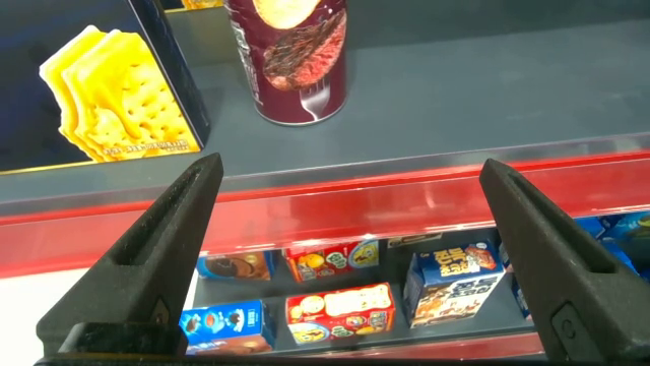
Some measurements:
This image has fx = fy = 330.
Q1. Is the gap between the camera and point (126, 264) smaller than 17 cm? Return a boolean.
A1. true

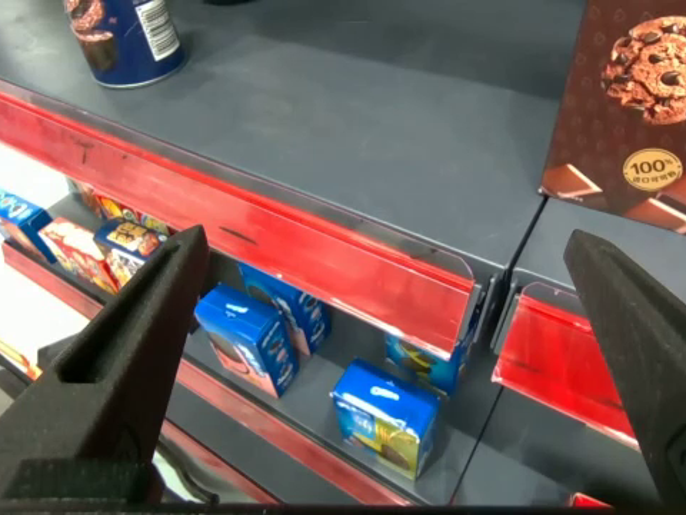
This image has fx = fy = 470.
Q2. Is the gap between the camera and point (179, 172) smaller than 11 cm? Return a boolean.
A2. false

